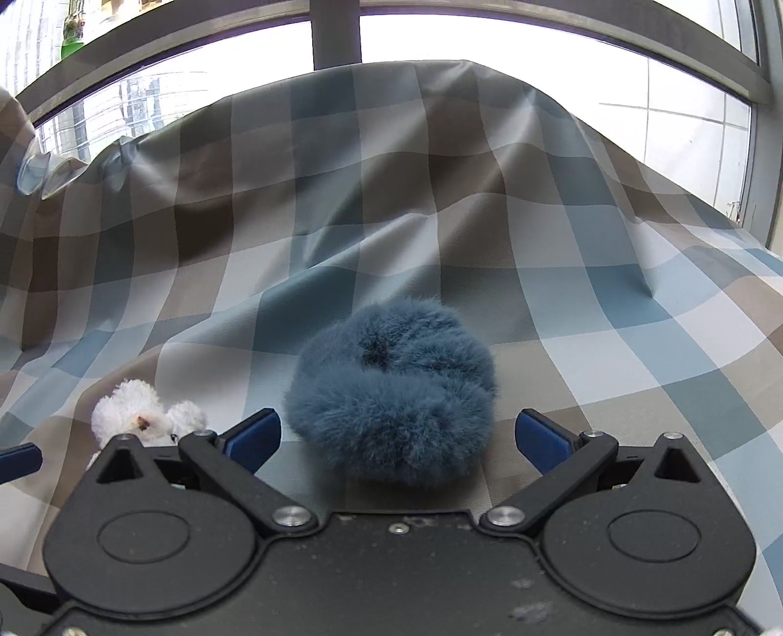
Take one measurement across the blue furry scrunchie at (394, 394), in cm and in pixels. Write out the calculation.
Actual size ~ 7.5 cm
Edges: (379, 480), (404, 297)
Size in the image = sqrt((404 - 379)**2 + (480 - 297)**2) = 185 px
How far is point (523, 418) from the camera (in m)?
0.129
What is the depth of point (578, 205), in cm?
28.7
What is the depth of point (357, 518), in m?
0.061
